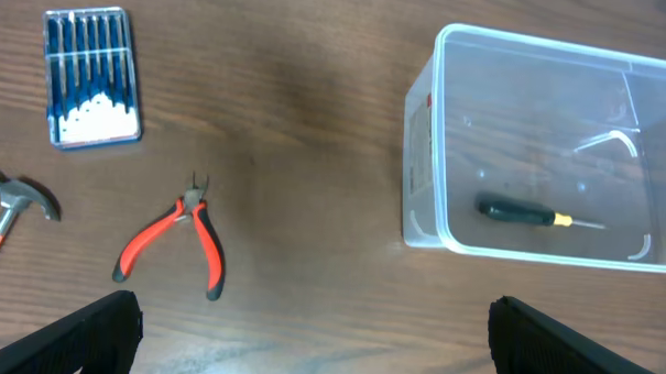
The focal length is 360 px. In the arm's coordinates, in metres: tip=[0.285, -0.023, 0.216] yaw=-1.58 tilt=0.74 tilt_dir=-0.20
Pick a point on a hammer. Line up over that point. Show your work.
Hammer: pixel (7, 219)
Going straight down, the gripper lands at: (271, 293)
Offset right in the image ≈ -0.215 m
Offset up in the image ≈ 0.055 m
Image right, in the arm's axes = (cos(yaw), sin(yaw)) = (cos(-1.58), sin(-1.58)) = (-0.009, -1.000)
Image up, in the arm's axes = (-sin(yaw), cos(yaw)) = (1.000, -0.009)
Move = offset right × image right + offset up × image up = -0.215 × (-0.009, -1.000) + 0.055 × (1.000, -0.009) = (0.057, 0.215) m
Goal = tip + move = (0.285, -0.023) + (0.057, 0.215) = (0.342, 0.192) m
Distance to move = √(0.057² + 0.215²) = 0.222 m
Already lined up (within 0.02 m)? 0.222 ≥ 0.02, so no
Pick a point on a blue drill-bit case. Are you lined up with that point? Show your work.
Blue drill-bit case: pixel (91, 78)
Going straight down, the gripper lands at: (271, 293)
Offset right in the image ≈ -0.171 m
Offset up in the image ≈ 0.186 m
Image right, in the arm's axes = (cos(yaw), sin(yaw)) = (cos(-1.58), sin(-1.58)) = (-0.009, -1.000)
Image up, in the arm's axes = (-sin(yaw), cos(yaw)) = (1.000, -0.009)
Move = offset right × image right + offset up × image up = -0.171 × (-0.009, -1.000) + 0.186 × (1.000, -0.009) = (0.188, 0.169) m
Goal = tip + move = (0.285, -0.023) + (0.188, 0.169) = (0.473, 0.146) m
Distance to move = √(0.188² + 0.169²) = 0.253 m
Lined up (within 0.02 m)? 0.253 ≥ 0.02, so no
